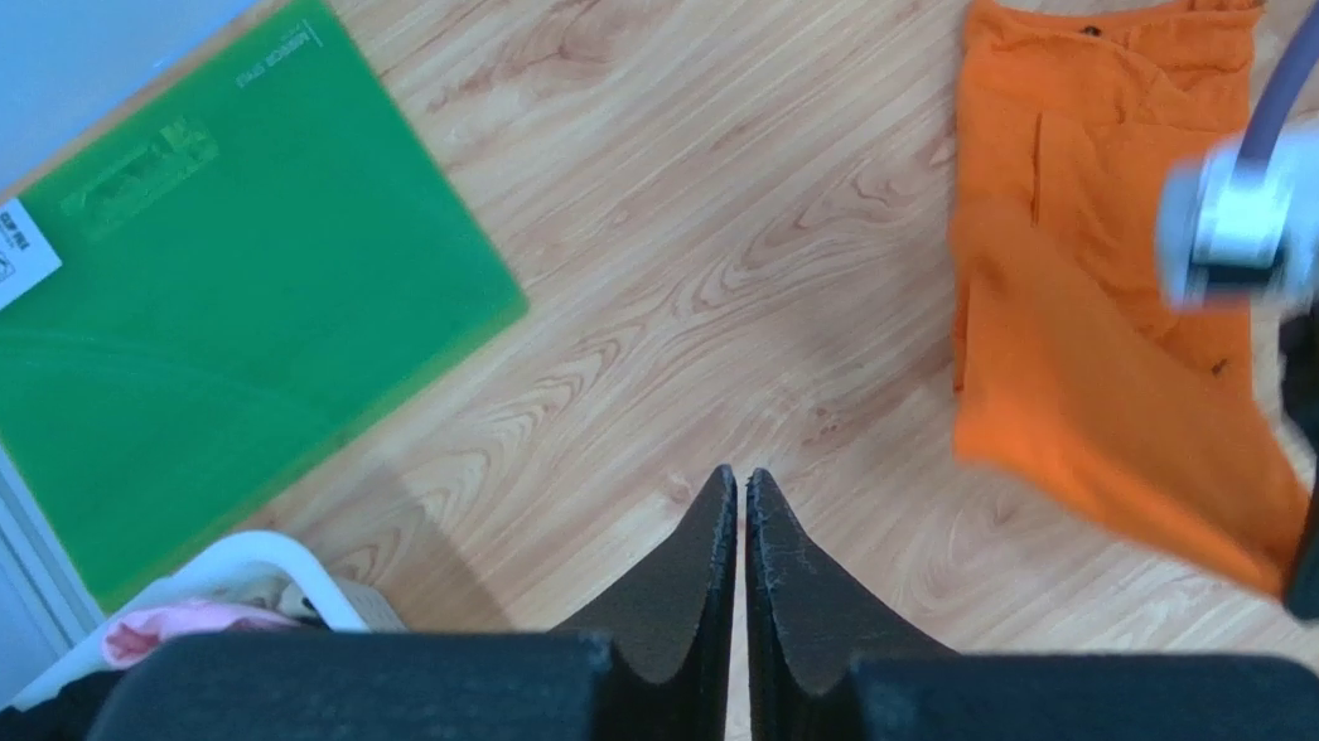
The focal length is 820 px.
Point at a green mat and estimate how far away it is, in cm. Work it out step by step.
Location: (211, 295)
Edges: (2, 446), (425, 149)
Span in the image = sqrt((425 - 2)^2 + (446 - 149)^2) = 517 px
Actual span ≈ 31.8 cm
Distance = focal length * actual span / span in the image = 820 * 31.8 / 517 = 50.4 cm
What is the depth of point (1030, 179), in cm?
46.7
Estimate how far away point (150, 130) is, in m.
0.514
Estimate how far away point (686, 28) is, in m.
0.498
